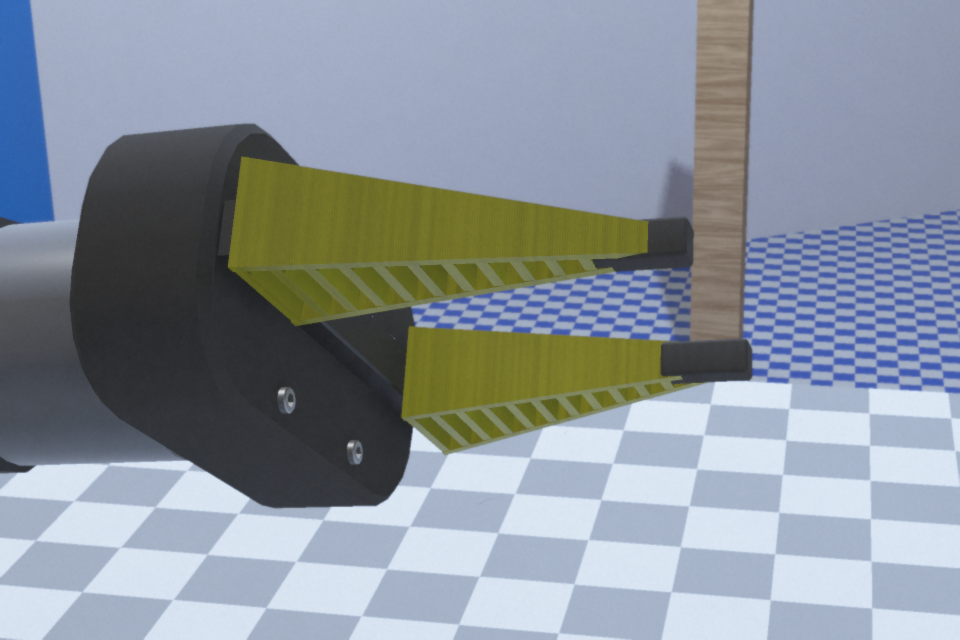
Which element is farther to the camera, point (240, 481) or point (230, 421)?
point (240, 481)

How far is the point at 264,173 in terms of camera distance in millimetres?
292

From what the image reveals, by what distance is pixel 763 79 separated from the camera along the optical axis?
343.1 centimetres

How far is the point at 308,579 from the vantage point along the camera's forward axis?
555 mm

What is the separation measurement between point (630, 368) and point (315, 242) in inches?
3.40

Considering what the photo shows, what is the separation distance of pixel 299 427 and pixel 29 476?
339mm

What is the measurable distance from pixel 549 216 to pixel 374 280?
33 millimetres

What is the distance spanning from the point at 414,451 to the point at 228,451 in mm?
322

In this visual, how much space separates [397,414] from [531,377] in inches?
1.43

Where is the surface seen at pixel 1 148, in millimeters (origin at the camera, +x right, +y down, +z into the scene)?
(-551, -198, 1969)

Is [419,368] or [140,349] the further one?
[419,368]

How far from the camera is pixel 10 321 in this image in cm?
33.4

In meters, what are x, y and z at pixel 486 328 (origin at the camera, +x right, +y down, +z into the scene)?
(0.012, 0.015, 3.071)

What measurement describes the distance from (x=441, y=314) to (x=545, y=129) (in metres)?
0.43

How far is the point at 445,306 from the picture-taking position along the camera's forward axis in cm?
318.7

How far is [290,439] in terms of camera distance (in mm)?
322

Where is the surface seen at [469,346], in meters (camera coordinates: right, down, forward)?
(-0.002, 0.006, 0.360)

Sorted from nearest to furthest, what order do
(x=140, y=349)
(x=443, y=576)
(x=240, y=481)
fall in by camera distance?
1. (x=140, y=349)
2. (x=240, y=481)
3. (x=443, y=576)

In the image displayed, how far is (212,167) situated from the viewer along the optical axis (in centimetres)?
29.9

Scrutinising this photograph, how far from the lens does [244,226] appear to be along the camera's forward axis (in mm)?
288

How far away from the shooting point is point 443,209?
29.0 cm

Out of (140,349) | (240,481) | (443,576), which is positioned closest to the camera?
(140,349)
